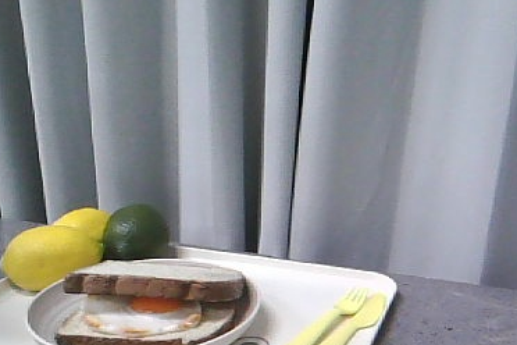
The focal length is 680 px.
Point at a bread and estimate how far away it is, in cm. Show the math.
Pixel: (206, 283)
Edge pixels: (66, 277), (243, 283)
Size in the image = √((243 − 66)² + (283 − 277)²) = 177 px
Actual size ≈ 14.5 cm
Distance = focal length × actual size ÷ size in the image = 680 × 14.5 ÷ 177 = 55.7 cm
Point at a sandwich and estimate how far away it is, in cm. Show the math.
Pixel: (141, 306)
Edge pixels: (80, 306), (237, 309)
Size in the image = √((237 − 80)² + (309 − 306)²) = 157 px
Actual size ≈ 13.4 cm
Distance = focal length × actual size ÷ size in the image = 680 × 13.4 ÷ 157 = 58.0 cm
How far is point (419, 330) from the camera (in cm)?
64.8
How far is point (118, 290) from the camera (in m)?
0.576
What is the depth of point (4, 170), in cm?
88.1
